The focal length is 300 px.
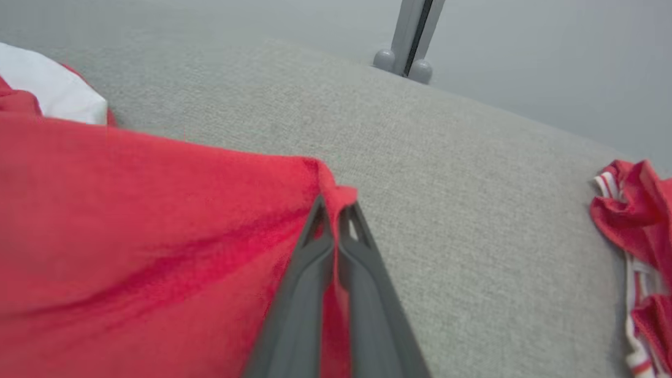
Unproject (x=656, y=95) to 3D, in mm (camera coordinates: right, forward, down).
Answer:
(475, 410, -138)

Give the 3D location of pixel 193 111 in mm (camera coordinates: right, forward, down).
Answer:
(-100, 210, -55)

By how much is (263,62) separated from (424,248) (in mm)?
212

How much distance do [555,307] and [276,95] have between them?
0.225 m

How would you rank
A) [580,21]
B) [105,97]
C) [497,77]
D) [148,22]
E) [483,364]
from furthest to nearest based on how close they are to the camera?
1. [497,77]
2. [580,21]
3. [148,22]
4. [105,97]
5. [483,364]

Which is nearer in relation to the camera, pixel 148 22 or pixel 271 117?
pixel 271 117

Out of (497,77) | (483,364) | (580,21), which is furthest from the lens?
(497,77)

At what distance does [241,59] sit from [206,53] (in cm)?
3.2

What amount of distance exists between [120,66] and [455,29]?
0.461 metres

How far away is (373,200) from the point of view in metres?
0.178

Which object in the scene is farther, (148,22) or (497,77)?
(497,77)

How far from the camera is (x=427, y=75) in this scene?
21.09 inches

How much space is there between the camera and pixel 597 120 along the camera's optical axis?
18.56 inches

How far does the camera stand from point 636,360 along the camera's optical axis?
0.127 meters

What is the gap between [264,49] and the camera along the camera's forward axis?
0.936ft

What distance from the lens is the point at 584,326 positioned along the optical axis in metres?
0.146

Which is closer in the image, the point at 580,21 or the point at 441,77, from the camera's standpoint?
the point at 580,21

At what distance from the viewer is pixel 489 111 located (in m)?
0.267

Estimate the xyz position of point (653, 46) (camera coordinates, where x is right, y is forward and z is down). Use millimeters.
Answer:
(431, 373, -194)

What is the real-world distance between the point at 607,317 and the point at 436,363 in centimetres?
10.2

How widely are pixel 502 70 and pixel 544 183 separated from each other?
35.8cm

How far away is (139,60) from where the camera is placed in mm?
244

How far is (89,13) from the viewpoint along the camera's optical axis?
11.74 inches
